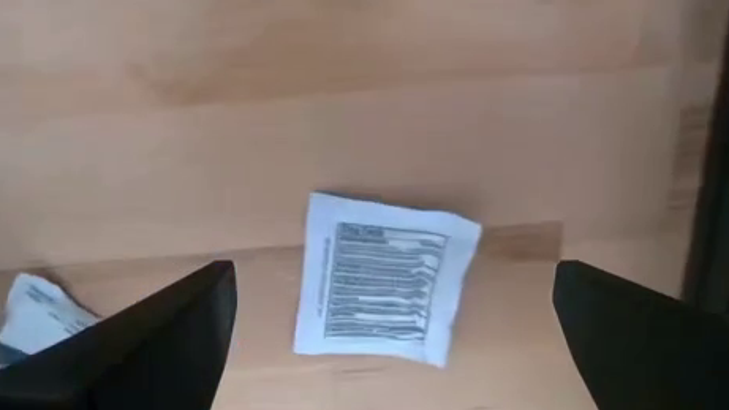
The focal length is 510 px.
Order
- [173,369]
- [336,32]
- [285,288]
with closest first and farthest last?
[173,369] < [336,32] < [285,288]

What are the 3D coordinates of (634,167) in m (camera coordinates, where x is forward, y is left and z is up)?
(0.159, -0.084, 0.012)

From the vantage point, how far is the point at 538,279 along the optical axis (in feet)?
0.562

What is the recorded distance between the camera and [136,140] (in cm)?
14.5

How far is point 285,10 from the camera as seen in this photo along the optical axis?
0.443 feet

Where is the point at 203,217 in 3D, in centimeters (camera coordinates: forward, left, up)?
(15.5, 4.9, -0.4)

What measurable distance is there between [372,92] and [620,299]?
0.085 meters

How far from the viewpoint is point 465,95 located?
14.7 cm

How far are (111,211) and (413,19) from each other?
0.104m

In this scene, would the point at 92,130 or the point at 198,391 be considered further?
the point at 92,130

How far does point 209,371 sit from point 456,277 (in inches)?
3.79

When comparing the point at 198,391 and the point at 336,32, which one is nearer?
the point at 198,391

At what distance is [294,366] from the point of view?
17.8cm

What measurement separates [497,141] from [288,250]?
72 mm

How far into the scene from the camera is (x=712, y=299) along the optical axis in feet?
0.547

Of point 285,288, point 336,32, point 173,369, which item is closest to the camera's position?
point 173,369

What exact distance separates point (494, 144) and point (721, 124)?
0.230 feet

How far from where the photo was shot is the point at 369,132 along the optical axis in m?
0.149

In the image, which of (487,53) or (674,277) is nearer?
(487,53)

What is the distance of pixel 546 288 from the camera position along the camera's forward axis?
173 millimetres

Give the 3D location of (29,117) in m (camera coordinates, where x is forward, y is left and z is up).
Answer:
(0.141, 0.094, 0.024)

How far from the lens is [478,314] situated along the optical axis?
6.88 inches

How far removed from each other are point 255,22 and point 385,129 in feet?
0.151
